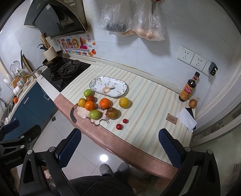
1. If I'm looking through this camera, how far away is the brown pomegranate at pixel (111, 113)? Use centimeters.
48.6 centimeters
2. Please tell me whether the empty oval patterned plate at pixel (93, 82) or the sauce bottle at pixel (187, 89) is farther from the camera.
the empty oval patterned plate
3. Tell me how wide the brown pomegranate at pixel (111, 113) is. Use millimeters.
66 millimeters
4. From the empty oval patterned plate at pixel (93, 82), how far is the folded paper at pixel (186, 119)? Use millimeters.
699 millimeters
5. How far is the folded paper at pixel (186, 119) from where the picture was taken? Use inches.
18.5 inches
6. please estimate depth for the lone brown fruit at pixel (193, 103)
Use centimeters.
49.2 centimeters
